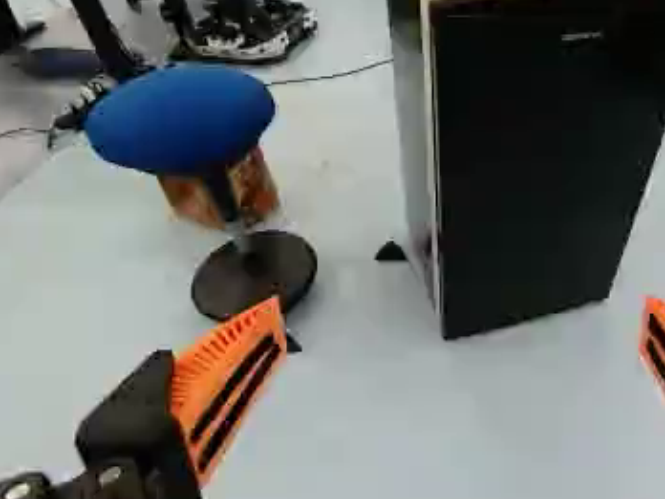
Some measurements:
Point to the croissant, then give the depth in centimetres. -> No croissant in view
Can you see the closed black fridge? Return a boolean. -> True
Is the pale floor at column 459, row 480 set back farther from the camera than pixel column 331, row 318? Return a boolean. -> False
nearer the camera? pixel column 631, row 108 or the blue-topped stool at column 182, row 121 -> Pixel column 631, row 108
